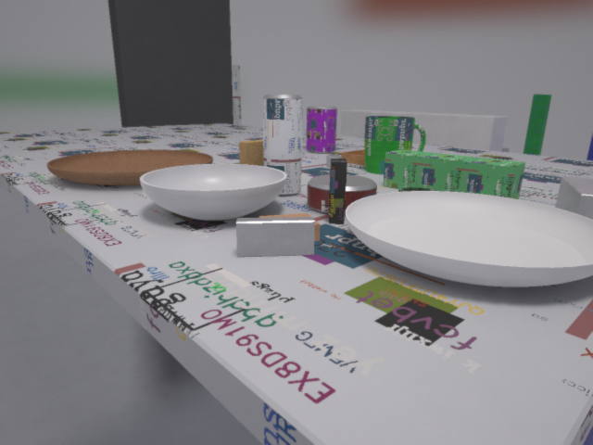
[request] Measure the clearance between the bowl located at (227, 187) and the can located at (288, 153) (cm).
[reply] 1.4
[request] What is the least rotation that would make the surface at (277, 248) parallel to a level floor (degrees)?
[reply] 90
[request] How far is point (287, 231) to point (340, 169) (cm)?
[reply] 11.5
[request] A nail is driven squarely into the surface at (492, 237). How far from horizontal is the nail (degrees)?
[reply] 90
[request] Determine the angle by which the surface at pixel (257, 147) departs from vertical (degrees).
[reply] 0
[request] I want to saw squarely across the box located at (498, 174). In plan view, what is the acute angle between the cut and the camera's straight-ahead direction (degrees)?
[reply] 42
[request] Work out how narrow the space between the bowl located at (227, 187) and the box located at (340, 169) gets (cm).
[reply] 5.1
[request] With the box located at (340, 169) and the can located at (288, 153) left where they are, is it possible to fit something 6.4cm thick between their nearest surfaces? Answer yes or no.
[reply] Yes.
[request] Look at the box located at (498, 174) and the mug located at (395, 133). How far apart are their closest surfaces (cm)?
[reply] 5.7
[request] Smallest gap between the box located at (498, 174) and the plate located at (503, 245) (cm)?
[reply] 7.8
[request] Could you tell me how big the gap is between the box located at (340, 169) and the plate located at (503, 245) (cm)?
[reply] 1.5
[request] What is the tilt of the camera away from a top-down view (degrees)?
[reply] 73
